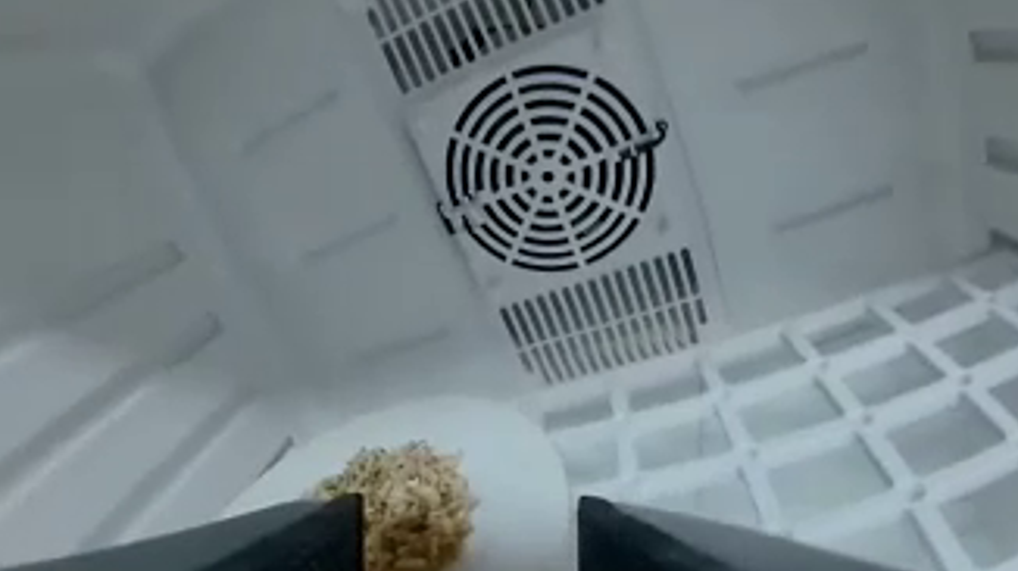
- I want to know how far the fan grille at (548, 154) is from the camera.
- 0.173 m
- Edge to edge, how wide is the fan grille at (548, 154)?
- 0.081 m
